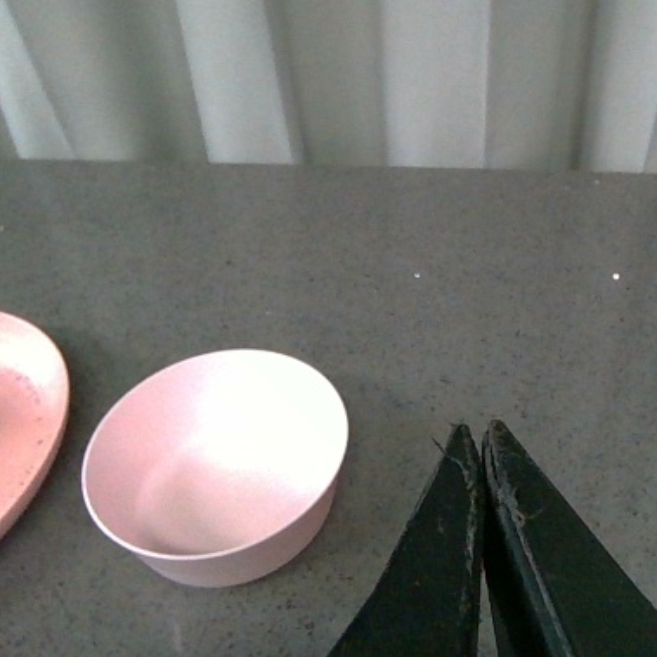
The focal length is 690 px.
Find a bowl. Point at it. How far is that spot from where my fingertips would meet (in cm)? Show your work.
Where the fingertips would meet: pixel (477, 442), depth ≈ 10.0 cm
Bowl: pixel (212, 465), depth ≈ 35.9 cm
Forward = object depth - fingertip depth = 35.9 - 10.0 = 25.9 cm
Right of the fingertips ≈ -11.8 cm
Down from the fingertips ≈ 7.0 cm
Distance = √(forward² + right² + down²) = √(25.9² + (-11.8)² + 7.0²) = 29.3 cm
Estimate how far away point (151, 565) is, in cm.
29.5
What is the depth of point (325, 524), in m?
0.335
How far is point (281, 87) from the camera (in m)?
0.616
